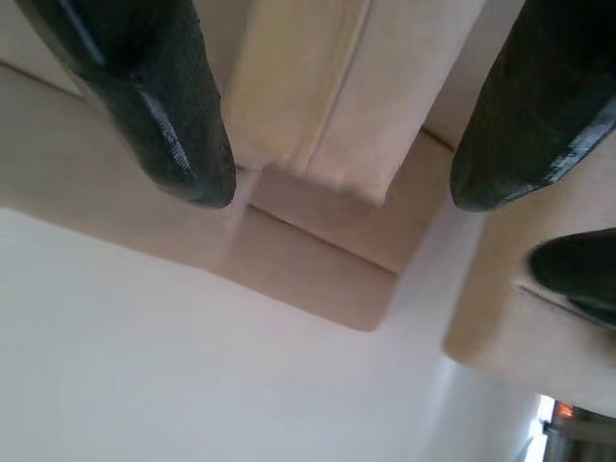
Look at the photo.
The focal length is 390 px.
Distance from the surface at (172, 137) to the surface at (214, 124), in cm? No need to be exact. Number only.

1

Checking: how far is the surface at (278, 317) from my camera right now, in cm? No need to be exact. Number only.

92

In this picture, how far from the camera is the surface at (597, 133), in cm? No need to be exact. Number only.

6

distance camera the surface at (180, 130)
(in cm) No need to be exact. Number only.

6

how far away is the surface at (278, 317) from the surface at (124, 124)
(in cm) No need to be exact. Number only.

89

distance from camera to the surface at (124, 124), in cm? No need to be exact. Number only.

6

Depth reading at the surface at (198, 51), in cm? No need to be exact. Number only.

6

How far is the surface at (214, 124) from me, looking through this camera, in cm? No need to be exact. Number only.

7

